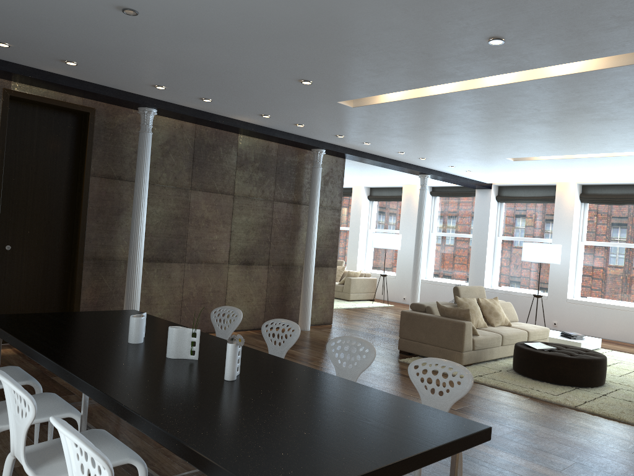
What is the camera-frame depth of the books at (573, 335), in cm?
901.4
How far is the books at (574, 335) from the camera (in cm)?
901.9
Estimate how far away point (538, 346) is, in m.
6.747
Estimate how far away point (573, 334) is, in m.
9.014
